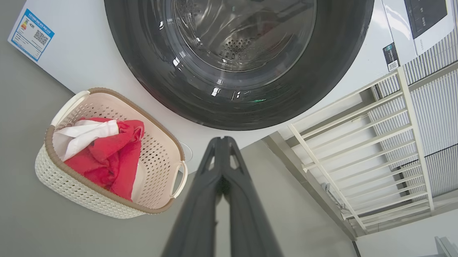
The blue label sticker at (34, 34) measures 7 cm across.
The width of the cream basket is 28 cm.
